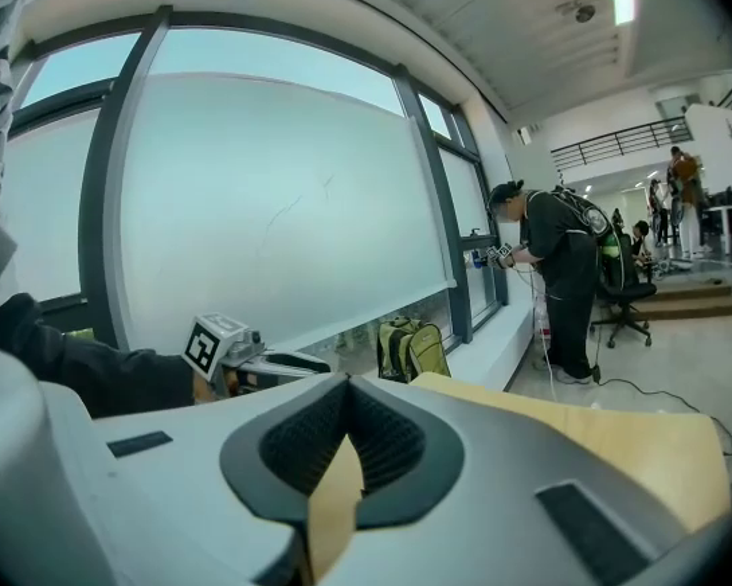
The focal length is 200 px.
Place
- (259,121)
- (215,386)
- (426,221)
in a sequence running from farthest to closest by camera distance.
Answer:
(426,221) > (259,121) > (215,386)

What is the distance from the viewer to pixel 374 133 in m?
0.973

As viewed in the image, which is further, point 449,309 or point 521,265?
point 521,265

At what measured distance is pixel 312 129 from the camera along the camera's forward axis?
752 mm

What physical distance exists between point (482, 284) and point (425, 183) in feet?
3.610

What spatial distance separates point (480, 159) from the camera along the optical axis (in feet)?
5.419

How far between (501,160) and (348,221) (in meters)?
1.769

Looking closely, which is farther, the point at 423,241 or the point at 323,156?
the point at 423,241

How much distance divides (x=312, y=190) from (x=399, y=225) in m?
0.505

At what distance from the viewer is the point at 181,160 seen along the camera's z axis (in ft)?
1.519

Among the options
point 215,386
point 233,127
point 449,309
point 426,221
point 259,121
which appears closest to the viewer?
point 215,386

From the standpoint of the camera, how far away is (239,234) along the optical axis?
0.602 meters

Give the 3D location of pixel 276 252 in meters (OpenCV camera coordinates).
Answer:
(-0.323, -0.145, 0.677)

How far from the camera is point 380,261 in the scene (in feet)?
3.166

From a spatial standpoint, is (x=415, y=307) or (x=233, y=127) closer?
(x=233, y=127)

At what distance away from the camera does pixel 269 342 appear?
0.662 m

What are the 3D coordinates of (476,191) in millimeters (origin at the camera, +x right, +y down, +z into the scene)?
(1054, -936, 1664)

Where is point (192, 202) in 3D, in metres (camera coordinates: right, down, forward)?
(-0.579, -0.297, 0.503)

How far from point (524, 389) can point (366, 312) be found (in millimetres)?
1268

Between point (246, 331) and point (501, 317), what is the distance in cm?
182.2

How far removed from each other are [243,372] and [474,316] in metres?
1.735

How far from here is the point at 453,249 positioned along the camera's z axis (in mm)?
1253

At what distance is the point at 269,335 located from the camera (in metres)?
0.664
